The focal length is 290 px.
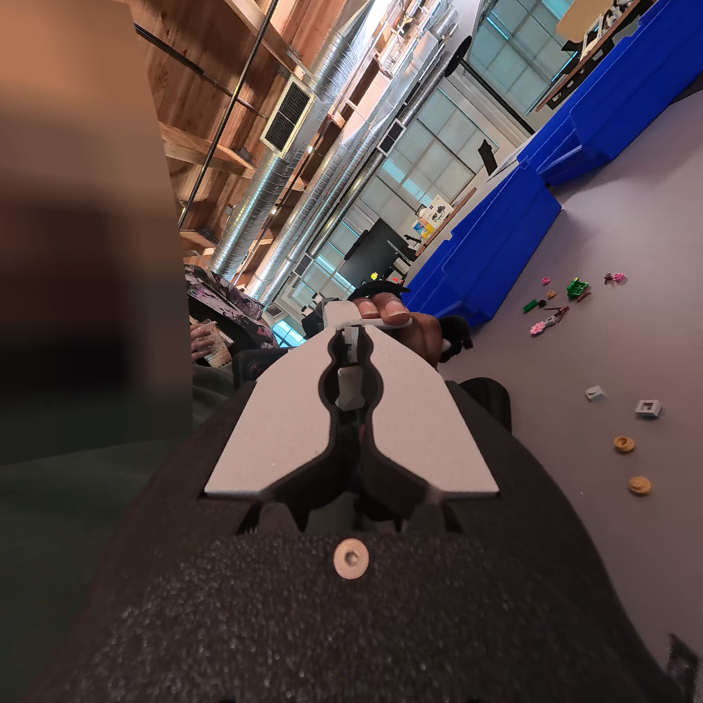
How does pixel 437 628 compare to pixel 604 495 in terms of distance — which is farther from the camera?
pixel 604 495

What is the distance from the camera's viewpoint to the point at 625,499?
0.137 m

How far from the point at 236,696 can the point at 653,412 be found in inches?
7.92

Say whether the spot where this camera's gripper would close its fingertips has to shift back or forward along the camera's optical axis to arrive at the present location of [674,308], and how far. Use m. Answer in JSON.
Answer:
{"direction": "forward", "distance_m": 0.042}

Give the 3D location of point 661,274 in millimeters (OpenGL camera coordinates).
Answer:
(226, 56, -216)

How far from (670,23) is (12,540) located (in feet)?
2.725

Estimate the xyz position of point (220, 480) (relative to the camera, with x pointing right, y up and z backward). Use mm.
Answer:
(-29, -29, -65)

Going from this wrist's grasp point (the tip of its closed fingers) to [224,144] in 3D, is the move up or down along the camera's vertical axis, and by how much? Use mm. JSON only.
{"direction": "up", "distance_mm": 2570}

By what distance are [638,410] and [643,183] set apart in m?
0.332

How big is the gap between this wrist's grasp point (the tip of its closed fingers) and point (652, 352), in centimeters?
18.5

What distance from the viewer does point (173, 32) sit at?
2393 millimetres

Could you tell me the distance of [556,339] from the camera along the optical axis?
0.261m

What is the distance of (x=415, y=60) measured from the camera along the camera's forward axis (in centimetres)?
484.0

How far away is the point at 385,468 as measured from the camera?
0.070 metres

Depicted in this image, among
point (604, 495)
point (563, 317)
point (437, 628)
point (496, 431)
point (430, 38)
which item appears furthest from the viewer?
point (430, 38)

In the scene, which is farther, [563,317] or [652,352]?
[563,317]

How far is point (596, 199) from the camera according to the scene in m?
0.407

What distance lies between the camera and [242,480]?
6.6 cm

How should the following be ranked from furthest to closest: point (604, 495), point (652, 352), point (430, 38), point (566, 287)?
point (430, 38), point (566, 287), point (652, 352), point (604, 495)

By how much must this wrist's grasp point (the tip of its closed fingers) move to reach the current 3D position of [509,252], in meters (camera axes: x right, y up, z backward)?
(0.231, 0.137, -0.287)

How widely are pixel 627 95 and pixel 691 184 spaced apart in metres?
0.287

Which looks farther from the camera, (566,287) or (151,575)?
(566,287)

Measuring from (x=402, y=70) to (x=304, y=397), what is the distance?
6.526 m

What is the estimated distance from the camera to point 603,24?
218.0 cm

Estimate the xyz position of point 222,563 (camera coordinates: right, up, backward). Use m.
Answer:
(-0.021, -0.035, -0.049)

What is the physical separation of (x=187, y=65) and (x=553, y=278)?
371.6 centimetres

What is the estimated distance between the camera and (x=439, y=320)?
0.246m
